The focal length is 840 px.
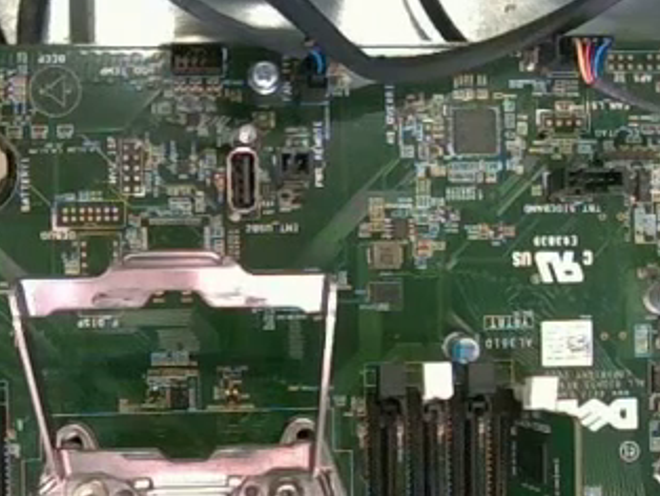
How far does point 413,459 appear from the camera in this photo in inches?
7.84

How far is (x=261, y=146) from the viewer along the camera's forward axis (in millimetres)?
204

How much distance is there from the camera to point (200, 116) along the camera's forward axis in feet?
0.667

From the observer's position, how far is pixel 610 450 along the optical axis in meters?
0.209

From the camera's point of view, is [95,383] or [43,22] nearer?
[95,383]

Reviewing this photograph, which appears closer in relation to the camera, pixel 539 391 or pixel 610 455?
pixel 539 391

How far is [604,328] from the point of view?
0.211m

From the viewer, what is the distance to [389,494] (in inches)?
7.82

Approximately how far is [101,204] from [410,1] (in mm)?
96

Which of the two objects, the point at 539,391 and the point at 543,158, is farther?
the point at 543,158

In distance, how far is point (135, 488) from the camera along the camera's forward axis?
0.607 ft

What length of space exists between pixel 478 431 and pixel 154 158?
10.1cm

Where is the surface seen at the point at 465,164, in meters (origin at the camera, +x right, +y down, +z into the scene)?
(0.033, -0.020, 0.210)

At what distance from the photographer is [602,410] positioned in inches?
8.26

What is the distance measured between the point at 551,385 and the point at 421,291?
39 millimetres

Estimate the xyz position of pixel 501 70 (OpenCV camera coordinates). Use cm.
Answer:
(4.2, -4.3, 21.3)

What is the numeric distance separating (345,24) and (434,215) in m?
0.056

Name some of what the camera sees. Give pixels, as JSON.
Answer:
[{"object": "cpu cover", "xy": [173, 286]}]
